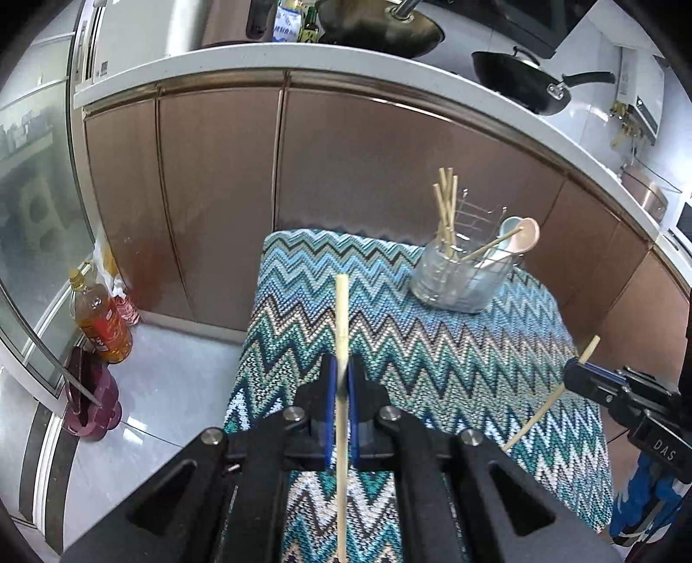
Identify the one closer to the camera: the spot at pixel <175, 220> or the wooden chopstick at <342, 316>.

The wooden chopstick at <342, 316>, it seems.

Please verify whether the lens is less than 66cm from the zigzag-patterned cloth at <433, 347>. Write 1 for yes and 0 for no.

1

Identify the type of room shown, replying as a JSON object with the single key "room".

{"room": "kitchen"}

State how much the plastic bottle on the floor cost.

I can't tell the bottle's price from this photo.

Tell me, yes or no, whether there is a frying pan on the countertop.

Yes, there is.

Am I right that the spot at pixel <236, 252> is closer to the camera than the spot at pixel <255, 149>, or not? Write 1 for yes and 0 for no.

0

